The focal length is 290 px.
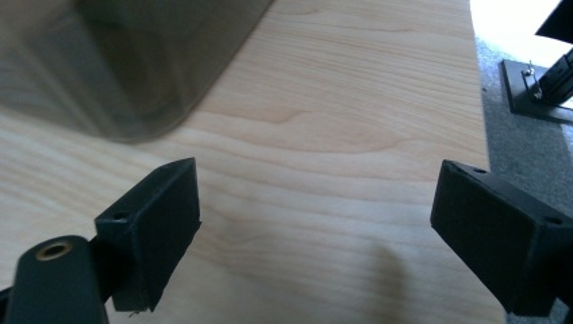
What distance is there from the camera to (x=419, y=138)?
14.3cm

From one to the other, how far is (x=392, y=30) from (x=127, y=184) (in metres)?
0.18

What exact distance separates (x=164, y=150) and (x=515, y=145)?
3.859ft

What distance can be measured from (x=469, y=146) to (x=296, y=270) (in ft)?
0.34

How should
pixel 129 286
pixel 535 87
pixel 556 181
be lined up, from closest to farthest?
pixel 129 286
pixel 556 181
pixel 535 87

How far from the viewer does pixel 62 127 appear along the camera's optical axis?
0.451ft

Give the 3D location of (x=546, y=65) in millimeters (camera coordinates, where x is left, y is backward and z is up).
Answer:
(-1080, -1209, 399)

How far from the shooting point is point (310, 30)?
0.19 m

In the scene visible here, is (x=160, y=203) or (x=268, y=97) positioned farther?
(x=268, y=97)

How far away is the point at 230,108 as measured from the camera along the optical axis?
14.8cm

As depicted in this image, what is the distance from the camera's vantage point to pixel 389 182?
12.9 cm

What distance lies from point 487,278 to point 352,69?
0.13 m

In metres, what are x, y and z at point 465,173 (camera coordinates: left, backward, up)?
(-0.047, -0.077, -0.003)

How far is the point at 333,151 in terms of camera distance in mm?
137

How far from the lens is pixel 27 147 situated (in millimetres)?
130

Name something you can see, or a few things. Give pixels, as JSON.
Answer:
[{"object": "box", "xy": [115, 61]}]

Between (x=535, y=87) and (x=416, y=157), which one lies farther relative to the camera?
(x=535, y=87)

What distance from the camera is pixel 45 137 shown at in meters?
0.13
